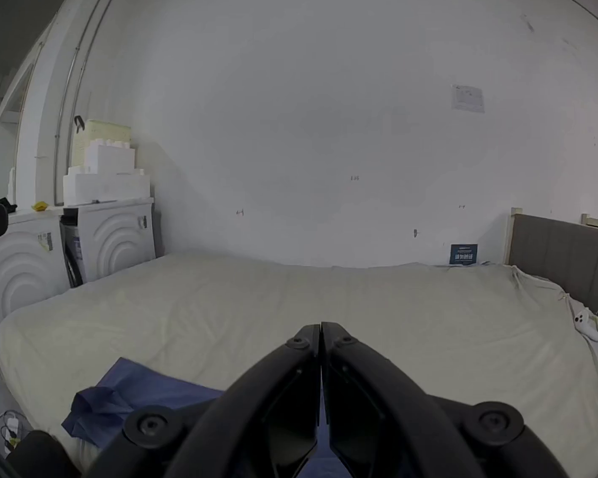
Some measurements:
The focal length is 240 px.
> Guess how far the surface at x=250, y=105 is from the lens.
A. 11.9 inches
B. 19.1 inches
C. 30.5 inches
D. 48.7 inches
D
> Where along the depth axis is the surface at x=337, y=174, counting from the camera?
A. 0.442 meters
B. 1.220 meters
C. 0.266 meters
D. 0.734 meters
B
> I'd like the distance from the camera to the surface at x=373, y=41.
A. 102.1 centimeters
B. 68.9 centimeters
A
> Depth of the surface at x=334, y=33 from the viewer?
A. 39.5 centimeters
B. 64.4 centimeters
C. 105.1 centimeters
C
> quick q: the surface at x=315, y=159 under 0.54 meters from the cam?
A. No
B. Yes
A
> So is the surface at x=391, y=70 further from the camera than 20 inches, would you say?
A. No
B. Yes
B
